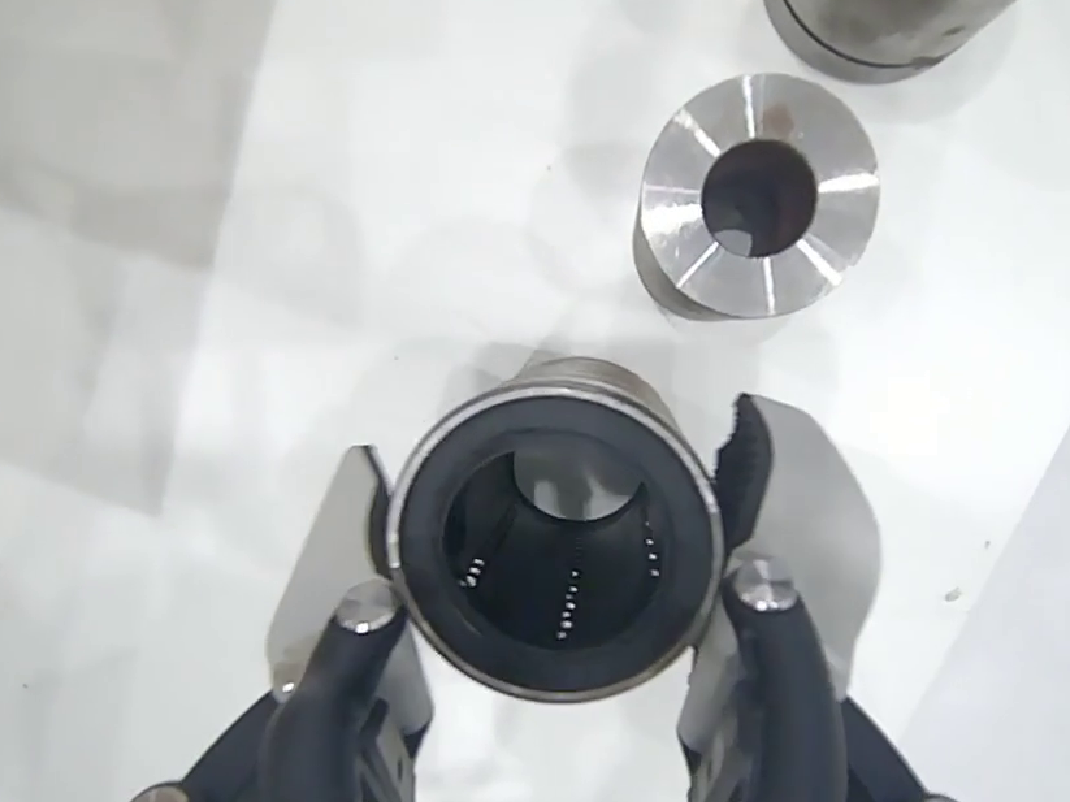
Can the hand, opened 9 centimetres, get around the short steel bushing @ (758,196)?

Yes

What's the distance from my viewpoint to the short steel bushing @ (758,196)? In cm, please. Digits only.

10

